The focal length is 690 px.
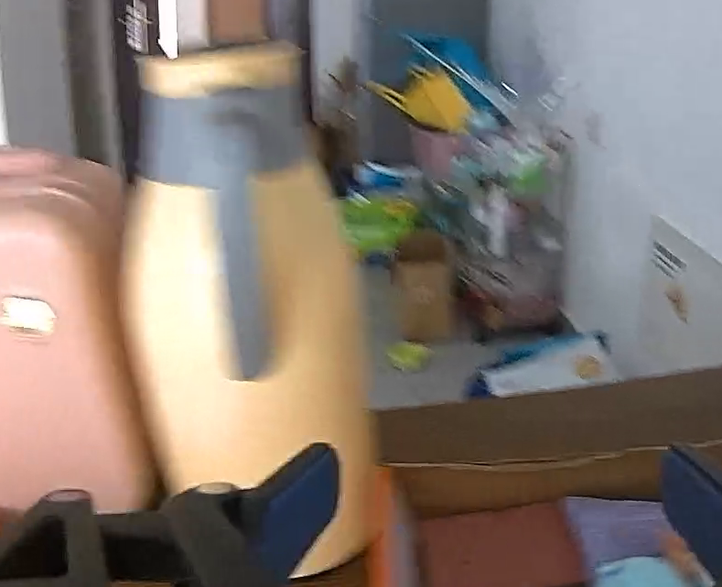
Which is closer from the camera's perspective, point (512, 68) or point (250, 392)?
point (250, 392)

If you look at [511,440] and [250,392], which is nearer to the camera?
[250,392]

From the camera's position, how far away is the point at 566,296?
6.901ft

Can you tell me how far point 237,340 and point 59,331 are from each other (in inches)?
5.53

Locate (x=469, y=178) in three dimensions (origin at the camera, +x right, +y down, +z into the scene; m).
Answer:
(0.360, -0.387, 2.253)

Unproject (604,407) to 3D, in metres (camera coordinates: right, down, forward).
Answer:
(0.208, 0.100, 0.560)

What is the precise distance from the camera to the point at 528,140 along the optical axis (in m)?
2.014

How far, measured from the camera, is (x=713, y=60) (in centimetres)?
115.9

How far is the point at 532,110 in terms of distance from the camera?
7.554 ft

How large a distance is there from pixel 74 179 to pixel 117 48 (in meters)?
3.835

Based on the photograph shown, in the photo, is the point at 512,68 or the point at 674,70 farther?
the point at 512,68

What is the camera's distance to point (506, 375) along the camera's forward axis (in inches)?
59.87

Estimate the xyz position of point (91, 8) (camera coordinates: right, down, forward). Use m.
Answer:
(-1.598, -1.562, 3.437)

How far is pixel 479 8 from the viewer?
276.8 centimetres

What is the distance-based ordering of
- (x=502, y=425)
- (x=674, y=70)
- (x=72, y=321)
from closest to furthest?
1. (x=72, y=321)
2. (x=502, y=425)
3. (x=674, y=70)

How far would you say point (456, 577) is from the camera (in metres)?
0.370

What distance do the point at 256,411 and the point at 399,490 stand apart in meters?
0.107

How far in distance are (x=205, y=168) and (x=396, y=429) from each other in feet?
1.068

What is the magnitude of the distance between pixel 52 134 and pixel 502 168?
2.148 meters

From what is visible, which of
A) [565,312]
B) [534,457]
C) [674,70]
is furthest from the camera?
[565,312]

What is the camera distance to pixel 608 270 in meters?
1.780

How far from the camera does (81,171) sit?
44.4cm

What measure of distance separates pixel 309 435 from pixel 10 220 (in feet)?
0.703
